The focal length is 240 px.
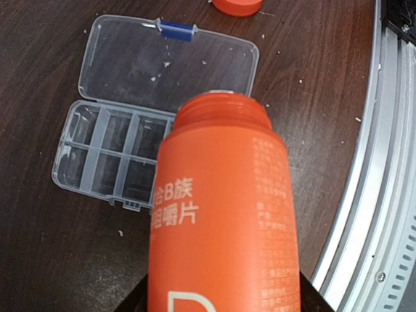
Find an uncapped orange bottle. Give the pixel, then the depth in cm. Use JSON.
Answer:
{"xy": [223, 218], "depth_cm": 6.3}

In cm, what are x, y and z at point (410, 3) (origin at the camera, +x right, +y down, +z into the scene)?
(29.1, -22.6, 22.1)

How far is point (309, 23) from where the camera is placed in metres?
0.215

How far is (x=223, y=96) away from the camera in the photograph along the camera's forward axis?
9.3 cm

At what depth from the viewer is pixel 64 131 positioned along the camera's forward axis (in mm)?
159

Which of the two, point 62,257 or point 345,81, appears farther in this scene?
point 345,81

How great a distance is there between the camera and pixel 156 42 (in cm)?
19.4

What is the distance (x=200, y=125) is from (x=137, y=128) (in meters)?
0.111

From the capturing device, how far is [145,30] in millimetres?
195

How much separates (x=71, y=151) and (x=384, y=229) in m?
0.282

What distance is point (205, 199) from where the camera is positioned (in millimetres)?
66

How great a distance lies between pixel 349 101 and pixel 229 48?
12.4 cm

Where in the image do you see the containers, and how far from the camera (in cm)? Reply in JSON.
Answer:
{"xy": [106, 156], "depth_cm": 17.1}

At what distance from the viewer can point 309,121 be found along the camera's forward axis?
0.194 metres

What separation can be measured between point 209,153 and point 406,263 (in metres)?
0.259

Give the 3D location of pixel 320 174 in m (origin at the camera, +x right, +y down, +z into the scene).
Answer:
(0.093, 0.015, 0.188)

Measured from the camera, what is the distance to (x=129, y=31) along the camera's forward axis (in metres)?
0.194

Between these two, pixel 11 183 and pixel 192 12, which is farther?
pixel 192 12

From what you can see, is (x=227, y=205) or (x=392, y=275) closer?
(x=227, y=205)
